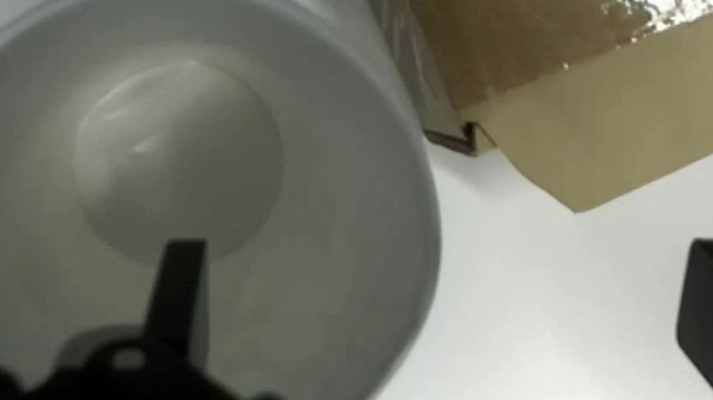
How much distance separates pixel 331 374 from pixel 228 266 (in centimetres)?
7.6

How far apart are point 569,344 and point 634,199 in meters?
0.053

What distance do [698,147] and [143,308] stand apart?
15.9 cm

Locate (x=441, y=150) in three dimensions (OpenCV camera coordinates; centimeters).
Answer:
(2.7, -1.6, 28.7)

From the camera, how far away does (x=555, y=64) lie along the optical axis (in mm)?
231

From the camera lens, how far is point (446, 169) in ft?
0.943

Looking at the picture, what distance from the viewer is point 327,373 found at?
19.1cm

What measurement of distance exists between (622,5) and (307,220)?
9.8 cm

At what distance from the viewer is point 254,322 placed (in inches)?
8.70

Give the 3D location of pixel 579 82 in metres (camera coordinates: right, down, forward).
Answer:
(0.057, -0.031, 0.234)

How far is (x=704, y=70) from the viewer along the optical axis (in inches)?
9.47

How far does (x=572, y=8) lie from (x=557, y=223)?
90mm

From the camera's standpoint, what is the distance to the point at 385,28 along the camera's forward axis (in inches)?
10.29

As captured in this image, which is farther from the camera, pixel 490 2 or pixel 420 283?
pixel 490 2

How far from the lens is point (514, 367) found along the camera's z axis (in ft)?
0.994

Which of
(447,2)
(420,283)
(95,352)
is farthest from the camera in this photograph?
(447,2)

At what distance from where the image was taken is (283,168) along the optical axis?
0.851 ft

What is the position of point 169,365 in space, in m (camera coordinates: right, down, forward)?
(-0.025, 0.022, 0.114)

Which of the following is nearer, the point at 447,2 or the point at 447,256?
the point at 447,2

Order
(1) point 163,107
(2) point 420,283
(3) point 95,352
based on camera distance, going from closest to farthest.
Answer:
1. (3) point 95,352
2. (2) point 420,283
3. (1) point 163,107

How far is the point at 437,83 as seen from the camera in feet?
0.774

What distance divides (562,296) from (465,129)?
9.0 cm

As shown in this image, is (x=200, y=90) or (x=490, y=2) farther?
(x=200, y=90)
